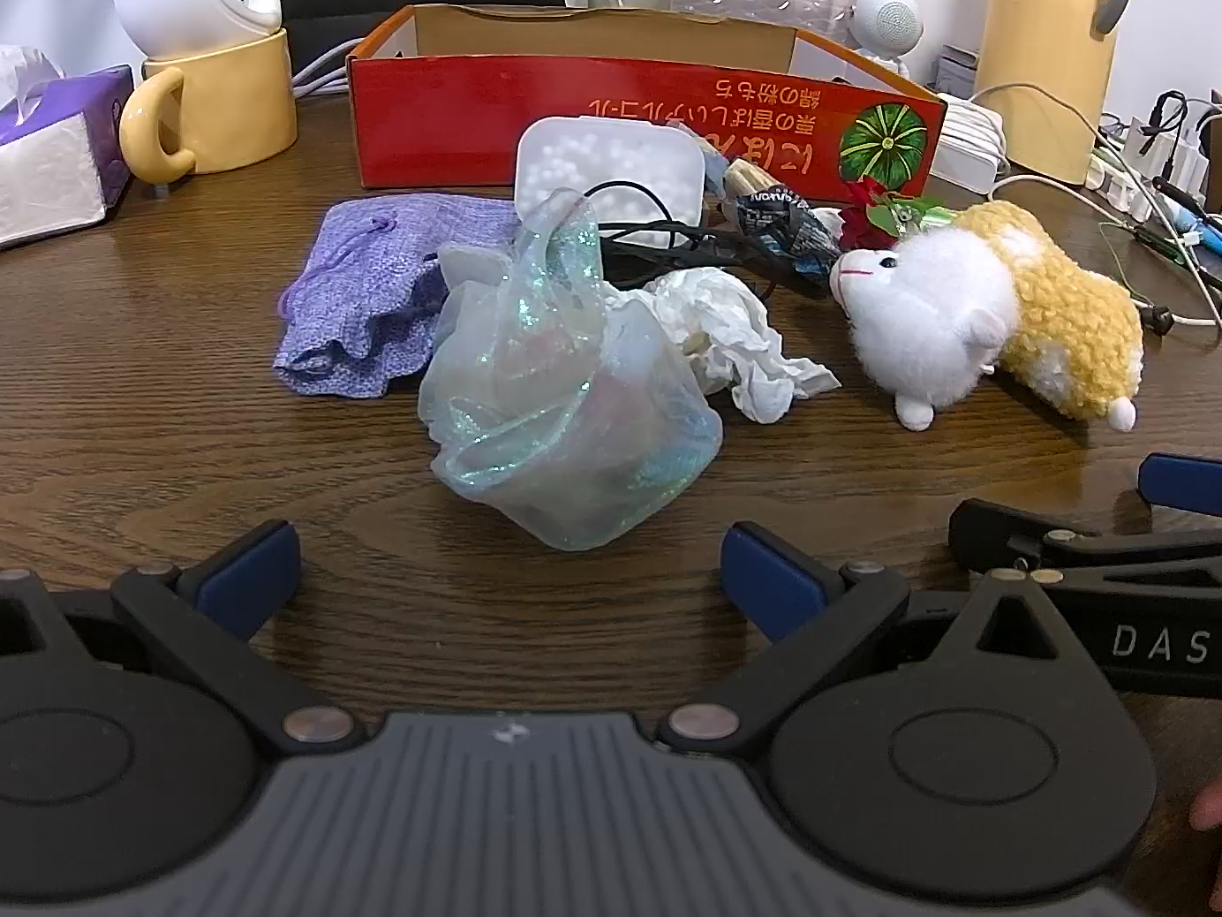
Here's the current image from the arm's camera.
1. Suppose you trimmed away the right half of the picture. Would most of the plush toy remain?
No.
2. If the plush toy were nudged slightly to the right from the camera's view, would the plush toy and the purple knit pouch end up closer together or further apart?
Further apart.
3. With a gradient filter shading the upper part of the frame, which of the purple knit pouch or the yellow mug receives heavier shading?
The yellow mug.
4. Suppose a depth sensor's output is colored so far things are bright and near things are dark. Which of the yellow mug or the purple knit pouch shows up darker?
The purple knit pouch.
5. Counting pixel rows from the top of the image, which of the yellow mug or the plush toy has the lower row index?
The yellow mug.
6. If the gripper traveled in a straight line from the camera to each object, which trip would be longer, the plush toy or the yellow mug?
The yellow mug.
